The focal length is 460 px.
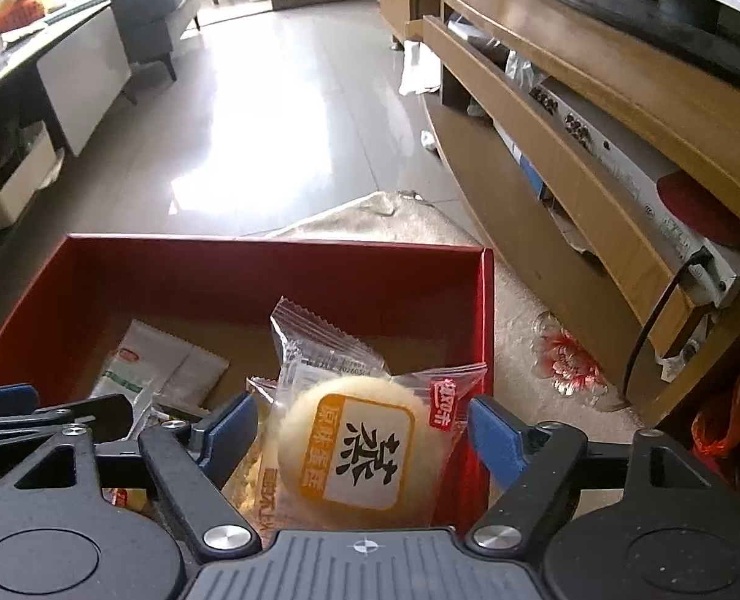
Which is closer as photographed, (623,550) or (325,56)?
(623,550)

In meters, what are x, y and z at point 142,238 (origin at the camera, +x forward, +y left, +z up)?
(0.252, 0.138, 0.037)

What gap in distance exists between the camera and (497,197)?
61.0 centimetres

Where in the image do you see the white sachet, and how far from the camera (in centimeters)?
(164, 368), 24.8 centimeters

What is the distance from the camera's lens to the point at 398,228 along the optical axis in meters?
0.336

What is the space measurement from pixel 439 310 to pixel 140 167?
3.360ft

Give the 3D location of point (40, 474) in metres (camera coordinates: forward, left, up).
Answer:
(0.066, 0.063, -0.033)

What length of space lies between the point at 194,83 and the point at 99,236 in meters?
1.393

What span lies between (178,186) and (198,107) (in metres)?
0.452

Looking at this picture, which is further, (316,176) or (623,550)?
(316,176)

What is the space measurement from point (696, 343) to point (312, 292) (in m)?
0.300

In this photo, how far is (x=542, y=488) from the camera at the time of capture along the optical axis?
0.069 metres

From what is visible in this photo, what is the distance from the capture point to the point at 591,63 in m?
0.303

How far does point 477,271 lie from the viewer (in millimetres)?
225

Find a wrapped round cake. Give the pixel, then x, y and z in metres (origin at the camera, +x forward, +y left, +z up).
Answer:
(354, 453), at (0.135, 0.005, -0.047)

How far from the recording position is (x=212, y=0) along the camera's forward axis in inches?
98.98

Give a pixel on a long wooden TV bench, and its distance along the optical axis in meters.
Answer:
(612, 86), 0.269 meters

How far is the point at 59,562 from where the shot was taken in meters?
0.043

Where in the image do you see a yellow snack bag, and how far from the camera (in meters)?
(250,481), 0.177 meters

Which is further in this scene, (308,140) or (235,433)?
(308,140)

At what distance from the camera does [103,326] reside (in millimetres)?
291
